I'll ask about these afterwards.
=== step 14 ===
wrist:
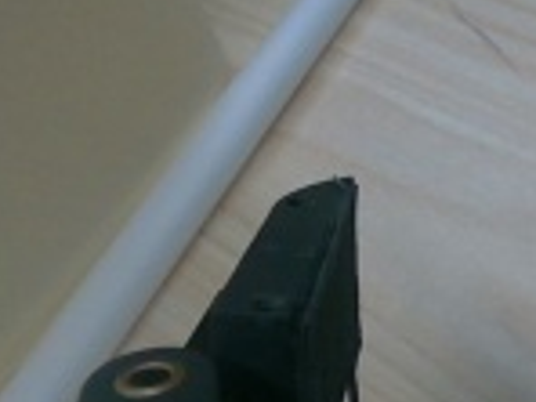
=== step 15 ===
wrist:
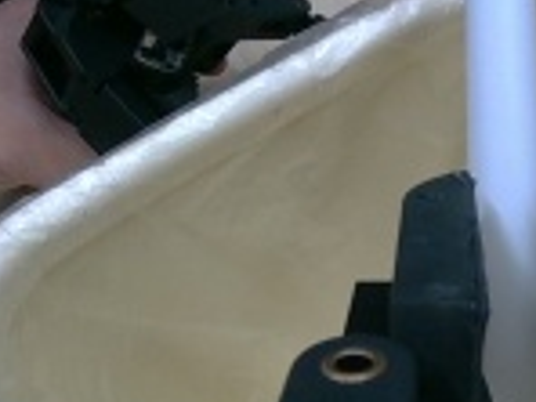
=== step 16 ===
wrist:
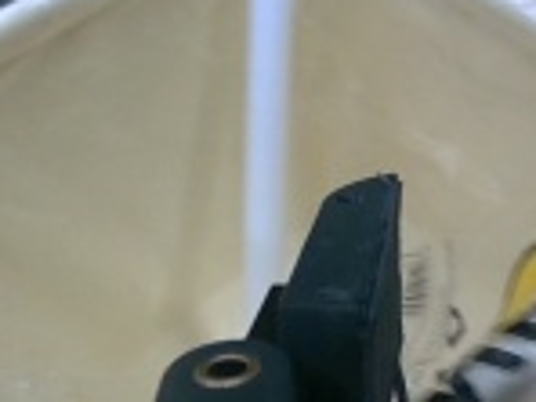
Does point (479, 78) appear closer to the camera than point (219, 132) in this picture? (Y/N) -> Y.
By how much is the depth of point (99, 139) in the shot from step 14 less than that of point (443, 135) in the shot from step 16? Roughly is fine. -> 6 cm.
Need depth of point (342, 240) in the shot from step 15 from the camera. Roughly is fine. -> 20 cm.
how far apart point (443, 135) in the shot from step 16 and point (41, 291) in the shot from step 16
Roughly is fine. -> 13 cm.
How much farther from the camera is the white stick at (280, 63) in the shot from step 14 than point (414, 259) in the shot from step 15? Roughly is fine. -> 10 cm.
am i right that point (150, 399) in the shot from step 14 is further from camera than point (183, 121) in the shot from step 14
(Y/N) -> N.
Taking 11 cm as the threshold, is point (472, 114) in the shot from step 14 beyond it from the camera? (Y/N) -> Y.
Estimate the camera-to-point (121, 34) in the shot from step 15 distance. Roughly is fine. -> 28 cm.
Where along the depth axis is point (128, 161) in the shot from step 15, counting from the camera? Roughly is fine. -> 16 cm.
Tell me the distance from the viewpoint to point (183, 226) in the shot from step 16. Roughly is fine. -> 28 cm.
